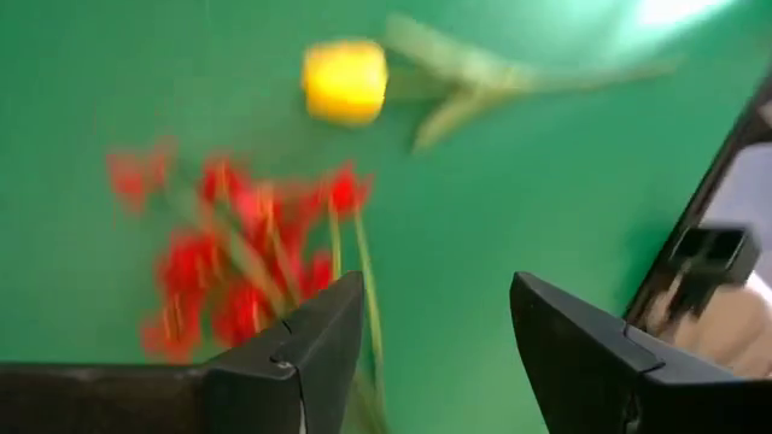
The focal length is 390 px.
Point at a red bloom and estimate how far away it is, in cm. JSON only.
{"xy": [350, 191], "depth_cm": 25.1}
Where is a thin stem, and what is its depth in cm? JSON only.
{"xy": [374, 314], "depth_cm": 25.6}
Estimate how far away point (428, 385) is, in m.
0.27
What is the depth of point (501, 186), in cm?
29.1
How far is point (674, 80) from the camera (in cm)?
35.6
